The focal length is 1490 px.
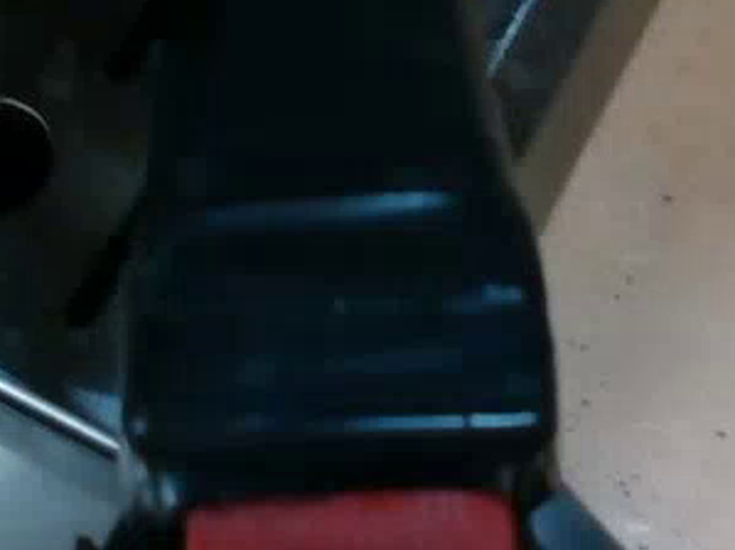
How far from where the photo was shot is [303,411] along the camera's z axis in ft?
0.274

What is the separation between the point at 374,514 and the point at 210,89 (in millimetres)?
29

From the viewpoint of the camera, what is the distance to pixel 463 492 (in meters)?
0.086

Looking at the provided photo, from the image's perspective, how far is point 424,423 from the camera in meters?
0.084

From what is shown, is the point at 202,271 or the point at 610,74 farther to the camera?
the point at 610,74

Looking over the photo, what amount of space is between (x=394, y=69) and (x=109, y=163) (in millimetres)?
126

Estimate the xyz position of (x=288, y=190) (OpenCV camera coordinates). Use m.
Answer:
(-0.005, -0.005, 0.090)

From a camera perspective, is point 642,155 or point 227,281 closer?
point 227,281

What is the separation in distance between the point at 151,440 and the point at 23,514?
4.73 inches

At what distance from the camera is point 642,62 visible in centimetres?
29.6

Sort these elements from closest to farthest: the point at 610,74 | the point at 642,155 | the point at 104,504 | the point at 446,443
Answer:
1. the point at 446,443
2. the point at 104,504
3. the point at 610,74
4. the point at 642,155

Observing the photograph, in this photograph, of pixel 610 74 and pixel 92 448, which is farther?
pixel 610 74

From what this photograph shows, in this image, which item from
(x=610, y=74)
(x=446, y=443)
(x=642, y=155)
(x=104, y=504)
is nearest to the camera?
(x=446, y=443)

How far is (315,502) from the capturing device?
8.4cm

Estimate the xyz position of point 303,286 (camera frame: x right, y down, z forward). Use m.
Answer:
(-0.004, 0.001, 0.087)

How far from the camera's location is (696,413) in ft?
0.872

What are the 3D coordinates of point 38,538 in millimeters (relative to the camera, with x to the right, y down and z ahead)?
(-44, 35, 195)

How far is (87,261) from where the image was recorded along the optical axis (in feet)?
0.684

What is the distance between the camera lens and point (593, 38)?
9.43 inches

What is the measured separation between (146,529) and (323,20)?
0.120 feet

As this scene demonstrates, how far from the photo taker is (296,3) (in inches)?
3.84

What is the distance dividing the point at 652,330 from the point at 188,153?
191mm
